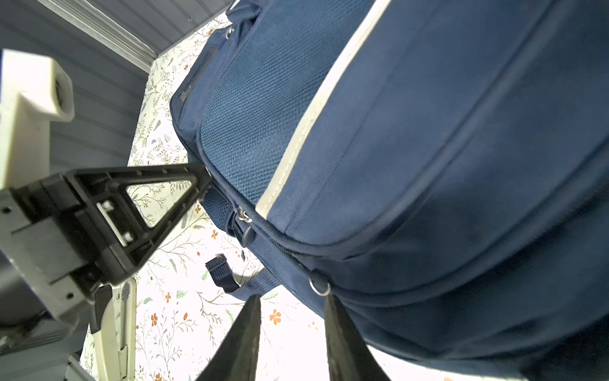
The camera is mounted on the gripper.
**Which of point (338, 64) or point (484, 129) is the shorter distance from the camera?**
point (484, 129)

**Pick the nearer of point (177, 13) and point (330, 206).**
point (330, 206)

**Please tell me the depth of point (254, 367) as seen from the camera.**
84mm

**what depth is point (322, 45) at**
109mm

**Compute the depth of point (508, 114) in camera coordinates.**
71mm

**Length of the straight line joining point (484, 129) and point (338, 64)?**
63mm

